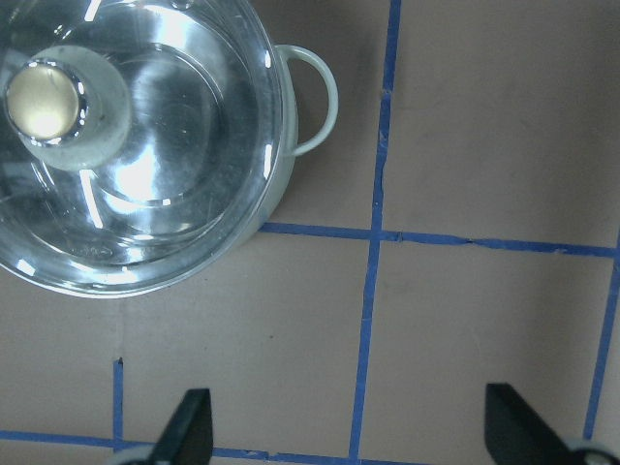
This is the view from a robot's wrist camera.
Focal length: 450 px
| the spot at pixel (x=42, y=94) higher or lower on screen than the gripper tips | higher |
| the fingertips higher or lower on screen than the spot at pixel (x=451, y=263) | lower |
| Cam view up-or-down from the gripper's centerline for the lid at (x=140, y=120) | up |
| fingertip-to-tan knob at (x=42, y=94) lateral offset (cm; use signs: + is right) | -14.9 |
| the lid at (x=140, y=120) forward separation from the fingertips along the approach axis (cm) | 23.5 |
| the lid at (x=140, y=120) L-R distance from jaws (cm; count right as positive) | -15.7 |
